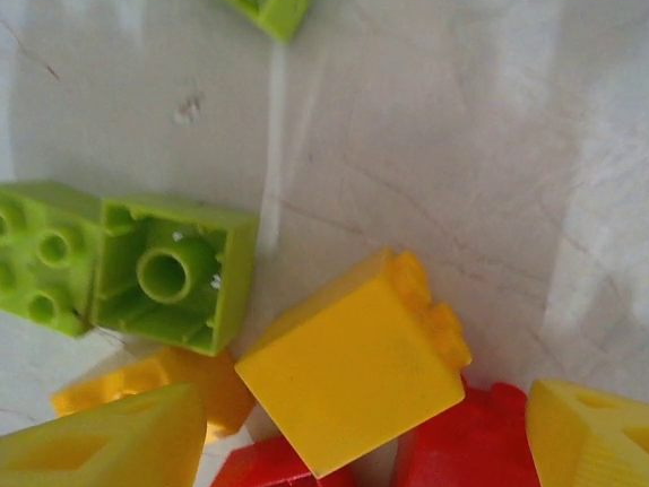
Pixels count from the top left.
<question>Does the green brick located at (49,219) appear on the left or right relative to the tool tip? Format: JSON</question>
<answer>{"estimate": "left"}</answer>
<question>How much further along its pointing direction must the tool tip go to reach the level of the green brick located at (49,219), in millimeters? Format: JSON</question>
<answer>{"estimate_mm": 30}</answer>
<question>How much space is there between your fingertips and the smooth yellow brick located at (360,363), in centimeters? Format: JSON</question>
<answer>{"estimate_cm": 1.0}</answer>
